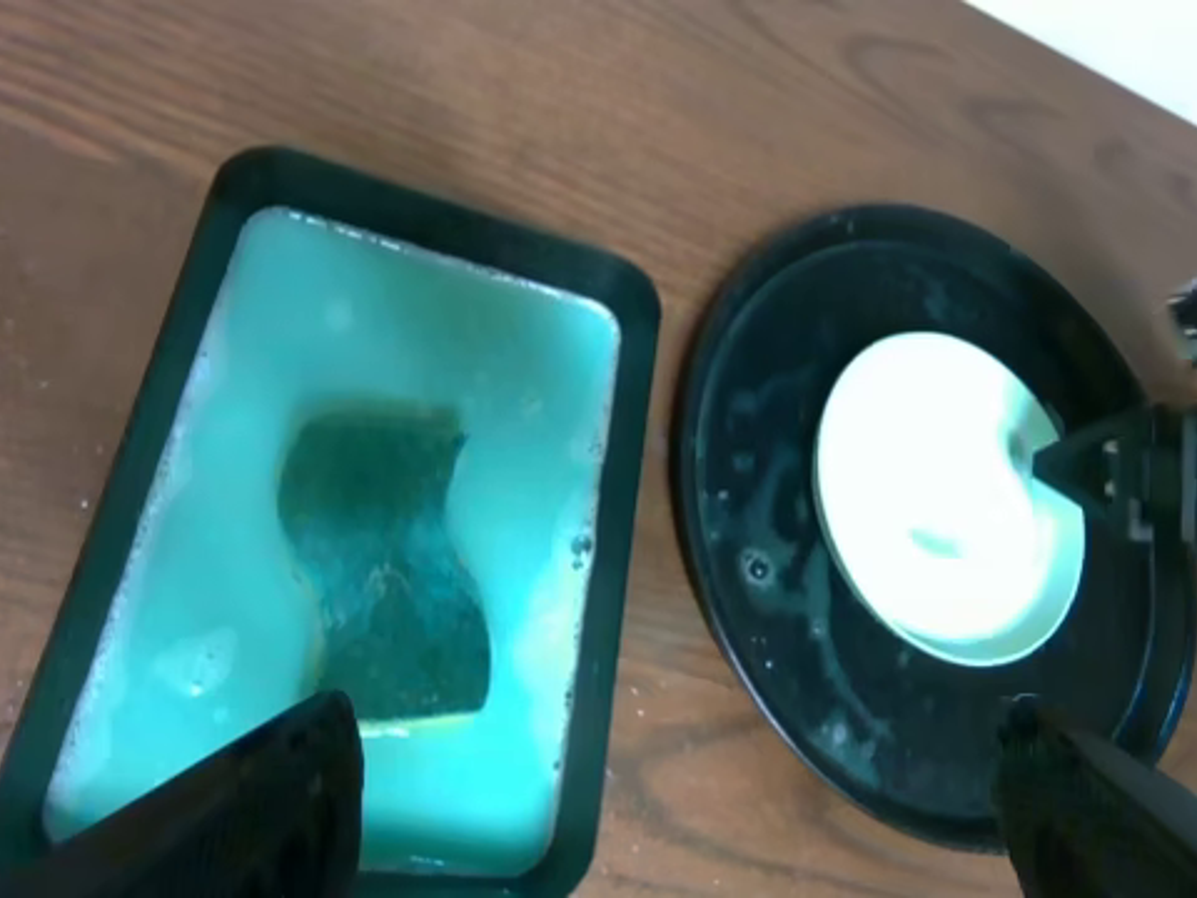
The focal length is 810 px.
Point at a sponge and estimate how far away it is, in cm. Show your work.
Pixel: (385, 562)
Endpoints: (362, 413), (402, 717)
Size in the image = sqrt((402 - 362)^2 + (717 - 413)^2) = 307 px
Physical size ≈ 12.4 cm
Distance from the camera = focal length * physical size / size in the image = 810 * 12.4 / 307 = 32.7 cm
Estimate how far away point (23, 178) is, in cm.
31.2
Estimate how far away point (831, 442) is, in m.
0.434
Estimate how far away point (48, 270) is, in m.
0.308
